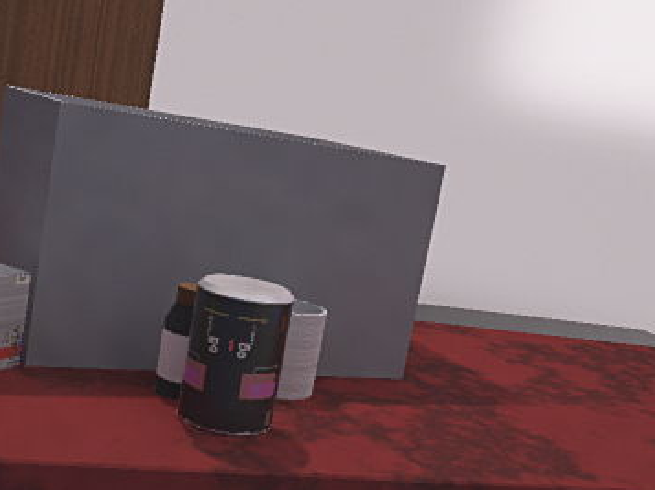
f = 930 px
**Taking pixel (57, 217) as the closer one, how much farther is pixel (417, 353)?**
It's 33 cm deeper.

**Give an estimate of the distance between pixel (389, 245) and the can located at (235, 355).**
That's roughly 28 cm.

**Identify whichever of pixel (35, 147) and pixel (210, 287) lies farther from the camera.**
The farther one is pixel (35, 147).

